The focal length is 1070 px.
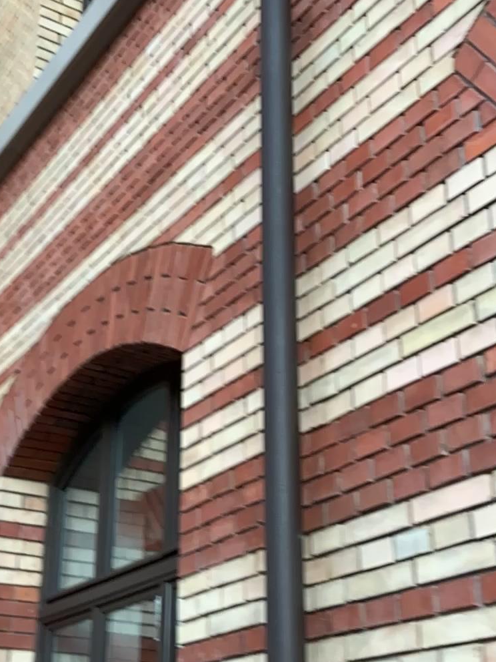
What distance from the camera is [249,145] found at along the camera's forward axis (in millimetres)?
3514

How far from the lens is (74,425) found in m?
4.86

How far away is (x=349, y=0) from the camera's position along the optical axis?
10.6 feet

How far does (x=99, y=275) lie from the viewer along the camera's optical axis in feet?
14.1

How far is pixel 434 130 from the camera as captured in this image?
2.74 m

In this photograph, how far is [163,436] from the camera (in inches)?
158

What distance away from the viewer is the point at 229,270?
3.45 m

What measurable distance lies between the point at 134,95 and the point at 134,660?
2295 mm

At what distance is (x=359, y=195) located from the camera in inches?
116

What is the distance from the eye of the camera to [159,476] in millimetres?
3988

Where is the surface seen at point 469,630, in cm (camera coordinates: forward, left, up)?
(222, -46, -63)

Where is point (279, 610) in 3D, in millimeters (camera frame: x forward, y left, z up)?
(2530, -74, -670)

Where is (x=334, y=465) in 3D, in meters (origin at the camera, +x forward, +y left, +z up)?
(2.70, -0.22, -0.34)

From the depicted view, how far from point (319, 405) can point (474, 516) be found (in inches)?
24.9
